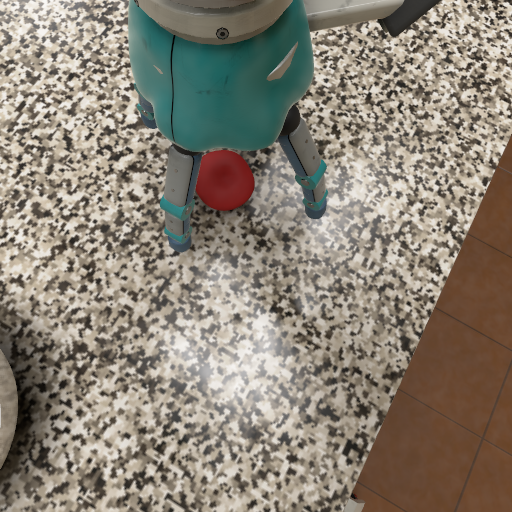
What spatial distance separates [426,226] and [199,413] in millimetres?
245

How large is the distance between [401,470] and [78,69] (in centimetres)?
144.1

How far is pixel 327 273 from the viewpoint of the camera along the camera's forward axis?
0.250m

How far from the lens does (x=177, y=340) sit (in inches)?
9.26

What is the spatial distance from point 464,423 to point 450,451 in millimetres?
116

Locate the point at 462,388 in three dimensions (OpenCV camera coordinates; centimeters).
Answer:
(80.2, 51.5, 115.1)

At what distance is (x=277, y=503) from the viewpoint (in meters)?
0.217

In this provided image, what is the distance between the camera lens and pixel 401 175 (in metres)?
0.269

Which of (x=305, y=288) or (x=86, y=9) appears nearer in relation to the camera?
(x=305, y=288)

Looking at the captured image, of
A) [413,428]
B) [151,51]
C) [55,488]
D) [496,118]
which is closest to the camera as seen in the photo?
[151,51]

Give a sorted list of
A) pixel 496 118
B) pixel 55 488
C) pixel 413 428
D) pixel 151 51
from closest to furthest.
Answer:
pixel 151 51 < pixel 55 488 < pixel 496 118 < pixel 413 428

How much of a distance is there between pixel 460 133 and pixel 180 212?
0.904 ft

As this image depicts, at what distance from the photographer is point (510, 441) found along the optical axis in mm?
1122

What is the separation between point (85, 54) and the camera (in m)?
0.280

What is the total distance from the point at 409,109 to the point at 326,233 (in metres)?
0.150

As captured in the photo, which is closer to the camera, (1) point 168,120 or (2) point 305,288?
(1) point 168,120

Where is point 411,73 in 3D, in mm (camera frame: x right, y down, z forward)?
(152, -178, 290)

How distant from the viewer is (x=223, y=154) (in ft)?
0.816

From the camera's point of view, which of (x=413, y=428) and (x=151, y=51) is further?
(x=413, y=428)

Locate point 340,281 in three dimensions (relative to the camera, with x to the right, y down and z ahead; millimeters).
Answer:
(71, 21, 249)

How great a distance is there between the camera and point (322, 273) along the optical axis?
25.0cm

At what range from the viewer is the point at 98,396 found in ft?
0.740

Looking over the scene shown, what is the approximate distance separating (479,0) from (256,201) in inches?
12.76
